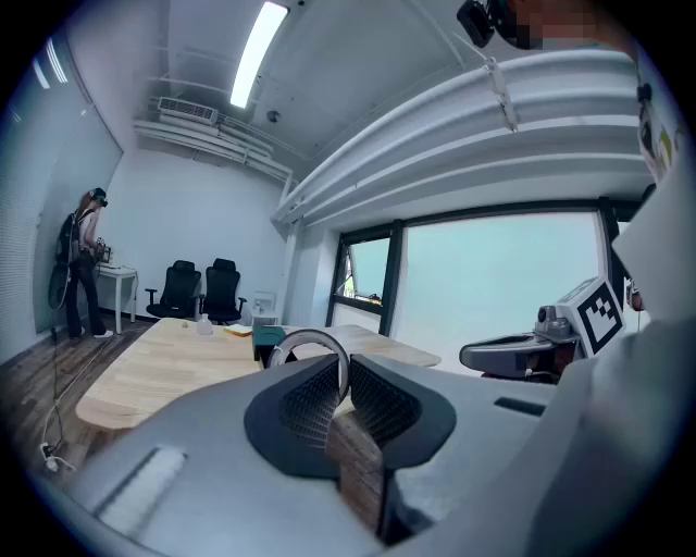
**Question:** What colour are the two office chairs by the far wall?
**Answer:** Black

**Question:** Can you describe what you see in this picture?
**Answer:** A gripper holds a ring-shaped object near a light wooden table in a white room, with two office chairs, a large window and a person standing by a small white table at the left.

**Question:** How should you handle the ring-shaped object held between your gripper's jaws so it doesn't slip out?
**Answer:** Keep a steady, firm grip

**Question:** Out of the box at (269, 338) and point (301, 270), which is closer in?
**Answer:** the box at (269, 338)

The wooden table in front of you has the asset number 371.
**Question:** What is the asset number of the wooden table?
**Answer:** 371

